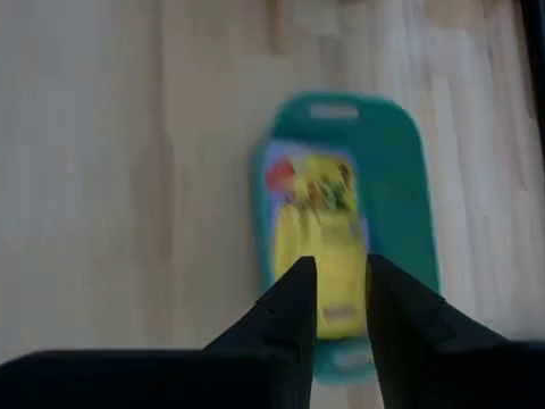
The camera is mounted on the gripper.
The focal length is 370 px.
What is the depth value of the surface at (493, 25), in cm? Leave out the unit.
37.2
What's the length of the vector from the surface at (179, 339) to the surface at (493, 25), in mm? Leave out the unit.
419
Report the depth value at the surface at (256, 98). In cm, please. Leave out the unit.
25.5
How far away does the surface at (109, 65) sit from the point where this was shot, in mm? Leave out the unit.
220
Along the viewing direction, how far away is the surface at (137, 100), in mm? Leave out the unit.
224
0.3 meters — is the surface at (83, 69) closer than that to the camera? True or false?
True
